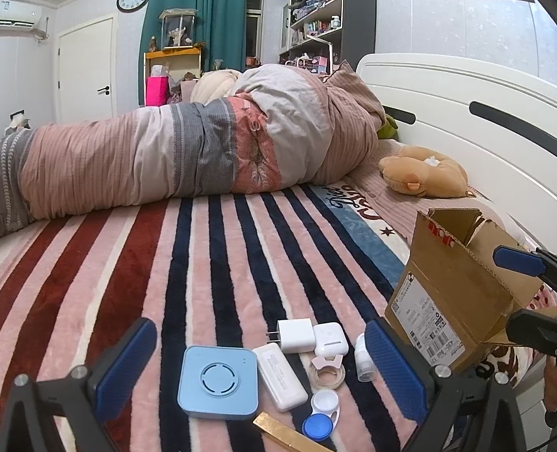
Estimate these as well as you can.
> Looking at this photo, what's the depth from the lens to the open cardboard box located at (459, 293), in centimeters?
Around 19.4 cm
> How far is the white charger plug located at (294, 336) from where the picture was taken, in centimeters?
Around 27.9 cm
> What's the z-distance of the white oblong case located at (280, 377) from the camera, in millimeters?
Around 234 mm
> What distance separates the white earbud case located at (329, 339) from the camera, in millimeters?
Around 283 mm
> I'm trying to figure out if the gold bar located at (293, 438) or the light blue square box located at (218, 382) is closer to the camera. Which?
The gold bar
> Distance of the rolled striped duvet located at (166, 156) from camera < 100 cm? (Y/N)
Y
